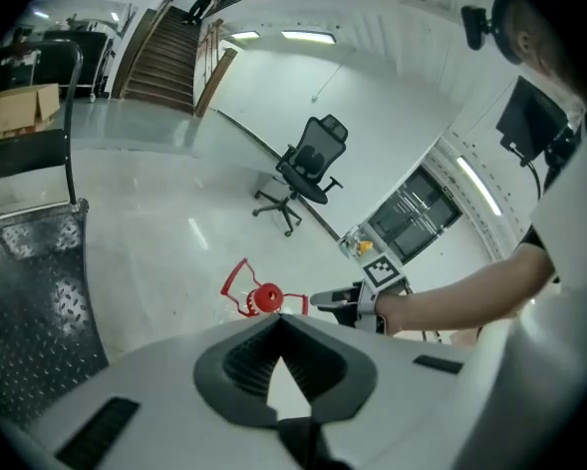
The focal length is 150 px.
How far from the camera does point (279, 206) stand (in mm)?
1555

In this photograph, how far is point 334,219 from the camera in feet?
7.727

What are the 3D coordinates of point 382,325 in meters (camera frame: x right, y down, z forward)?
(0.162, 0.160, 0.226)

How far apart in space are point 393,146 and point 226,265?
2475mm

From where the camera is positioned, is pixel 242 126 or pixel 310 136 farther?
pixel 242 126

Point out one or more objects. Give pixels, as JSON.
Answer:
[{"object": "jug", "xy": [264, 300]}]

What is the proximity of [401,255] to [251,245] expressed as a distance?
15.540 feet

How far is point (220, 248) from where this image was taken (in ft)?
3.011

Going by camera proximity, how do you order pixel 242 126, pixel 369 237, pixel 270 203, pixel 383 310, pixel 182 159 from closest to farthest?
pixel 383 310
pixel 182 159
pixel 270 203
pixel 242 126
pixel 369 237

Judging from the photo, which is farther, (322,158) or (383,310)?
(322,158)

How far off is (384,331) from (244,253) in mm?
952

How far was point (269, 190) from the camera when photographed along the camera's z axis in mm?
1873

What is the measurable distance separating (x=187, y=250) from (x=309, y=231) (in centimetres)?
146.1

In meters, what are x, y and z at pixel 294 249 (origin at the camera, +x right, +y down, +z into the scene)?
(0.010, 0.145, 1.452)

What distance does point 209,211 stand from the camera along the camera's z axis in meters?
1.078

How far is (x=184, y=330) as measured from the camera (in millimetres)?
491

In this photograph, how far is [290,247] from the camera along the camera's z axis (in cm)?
142.7

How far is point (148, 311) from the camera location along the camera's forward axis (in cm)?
43.5
